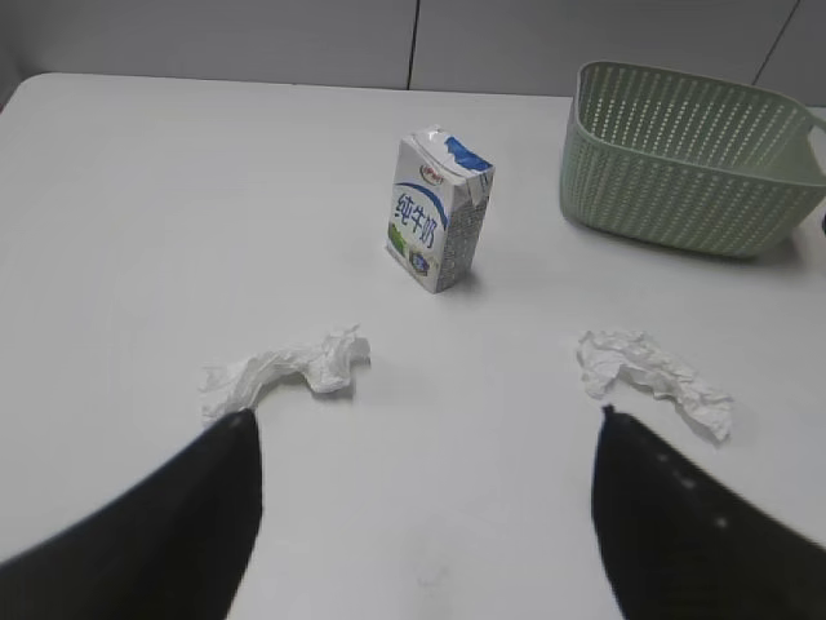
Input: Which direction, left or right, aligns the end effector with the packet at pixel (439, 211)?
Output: right
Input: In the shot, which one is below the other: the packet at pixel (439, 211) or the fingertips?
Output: the fingertips
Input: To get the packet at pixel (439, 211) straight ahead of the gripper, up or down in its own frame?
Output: down
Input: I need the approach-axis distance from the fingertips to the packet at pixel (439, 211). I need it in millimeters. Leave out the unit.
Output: 317
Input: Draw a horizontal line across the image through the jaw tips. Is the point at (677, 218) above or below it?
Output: above
